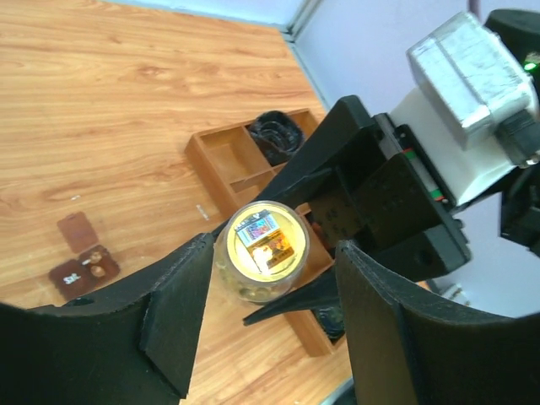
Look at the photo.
<question>Tell me the sideways distance I'd have to cover to line up with the small reddish-brown box at pixel (83, 257). Give it in centimeters. Return JSON. Use signs: + is right.</question>
<answer>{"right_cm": -20.4}</answer>
<question>Tell me how much farther the gripper must advance to line up with the small reddish-brown box at pixel (83, 257). Give it in centimeters. Return JSON.</question>
<answer>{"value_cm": 9.3}</answer>
